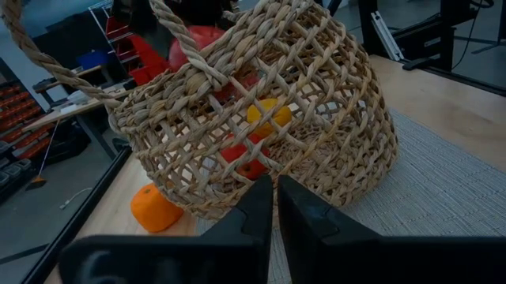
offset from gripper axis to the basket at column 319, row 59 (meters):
right by 0.033 / up by 0.051
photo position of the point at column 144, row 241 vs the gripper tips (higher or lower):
lower
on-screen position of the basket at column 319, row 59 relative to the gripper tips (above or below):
above
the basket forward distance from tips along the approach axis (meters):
0.089
